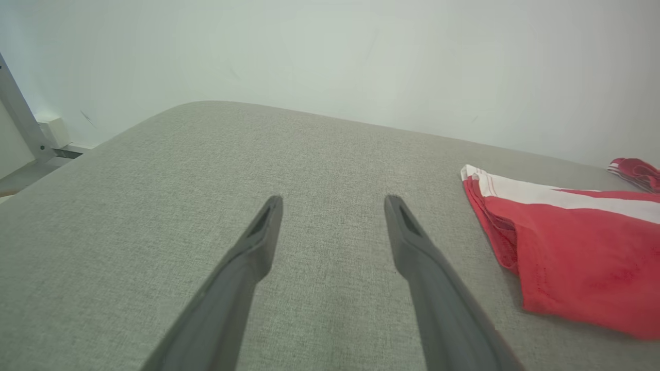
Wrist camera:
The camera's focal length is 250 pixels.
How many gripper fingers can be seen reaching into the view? Two
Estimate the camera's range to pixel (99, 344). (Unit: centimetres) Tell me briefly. I'd estimate 14.3 cm.
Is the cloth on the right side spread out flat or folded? Folded
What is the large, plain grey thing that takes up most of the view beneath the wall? A flat grey surface, like a tabletop
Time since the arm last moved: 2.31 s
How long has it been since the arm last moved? 2.31 s
